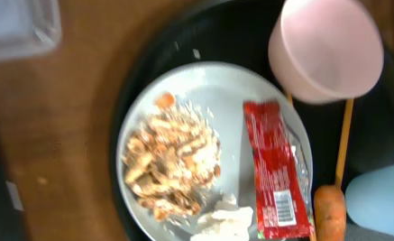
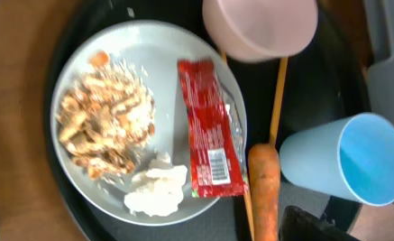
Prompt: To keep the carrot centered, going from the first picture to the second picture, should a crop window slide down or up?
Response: up

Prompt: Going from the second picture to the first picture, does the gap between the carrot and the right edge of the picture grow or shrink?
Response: shrink

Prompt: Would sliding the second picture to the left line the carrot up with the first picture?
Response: no

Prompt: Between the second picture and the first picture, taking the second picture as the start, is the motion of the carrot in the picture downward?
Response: yes

